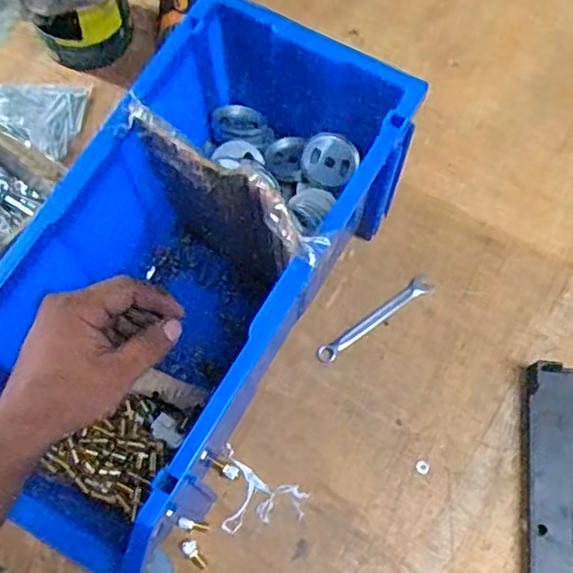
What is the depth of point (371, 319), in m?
0.616
